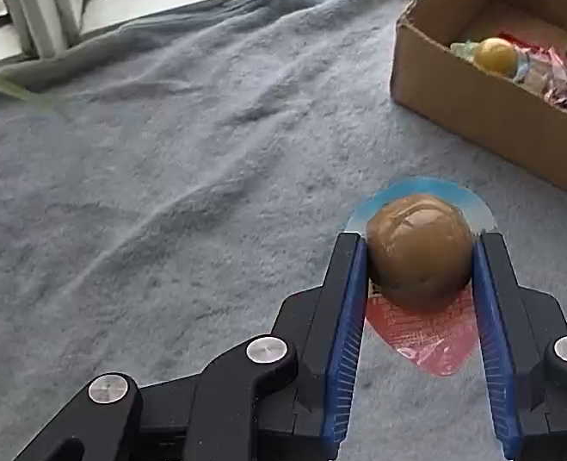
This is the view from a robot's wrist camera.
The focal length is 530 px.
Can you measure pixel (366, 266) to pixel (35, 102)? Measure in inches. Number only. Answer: 12.4
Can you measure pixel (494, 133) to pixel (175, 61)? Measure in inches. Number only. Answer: 8.6
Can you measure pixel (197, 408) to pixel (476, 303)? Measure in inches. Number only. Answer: 2.5
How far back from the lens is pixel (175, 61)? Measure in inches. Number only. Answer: 13.9
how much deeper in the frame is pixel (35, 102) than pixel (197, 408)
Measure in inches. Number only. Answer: 10.6
